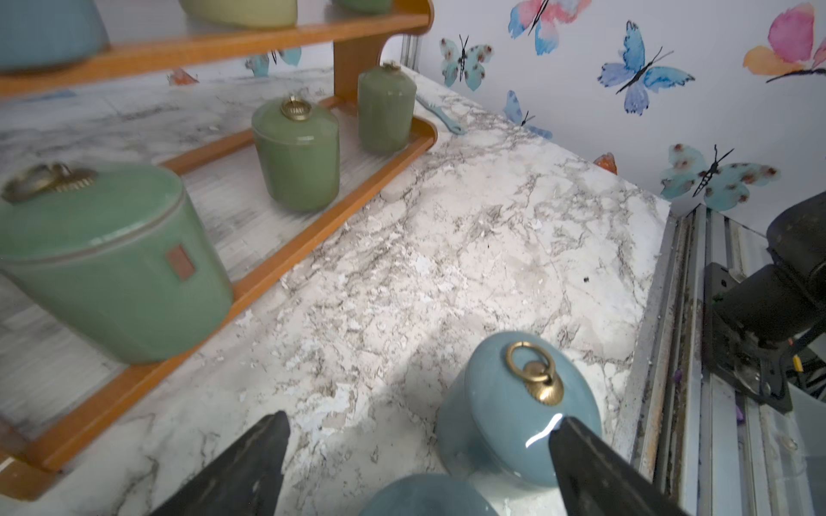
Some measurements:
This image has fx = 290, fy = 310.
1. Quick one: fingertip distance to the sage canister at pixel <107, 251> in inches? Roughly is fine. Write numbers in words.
six inches
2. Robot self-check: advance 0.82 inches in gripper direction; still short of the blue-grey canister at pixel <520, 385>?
yes
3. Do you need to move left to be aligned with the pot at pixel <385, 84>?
yes
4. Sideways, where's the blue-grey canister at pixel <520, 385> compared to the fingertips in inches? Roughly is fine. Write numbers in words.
right by two inches
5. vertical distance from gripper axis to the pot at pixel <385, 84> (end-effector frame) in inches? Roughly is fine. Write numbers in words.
up by four inches
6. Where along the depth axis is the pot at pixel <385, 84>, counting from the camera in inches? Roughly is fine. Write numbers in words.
fourteen inches
